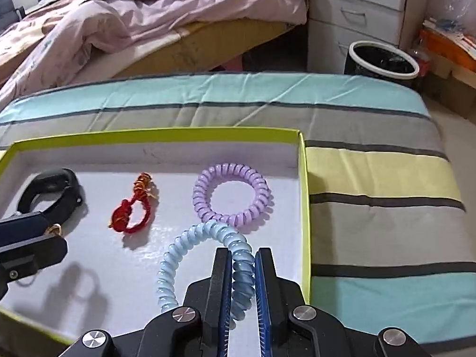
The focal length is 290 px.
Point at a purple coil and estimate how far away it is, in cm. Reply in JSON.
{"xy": [222, 171], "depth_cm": 20.6}
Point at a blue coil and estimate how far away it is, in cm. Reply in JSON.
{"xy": [212, 229], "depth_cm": 13.6}
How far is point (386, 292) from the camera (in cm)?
14.5
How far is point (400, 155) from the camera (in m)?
0.208
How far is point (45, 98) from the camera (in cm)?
33.1
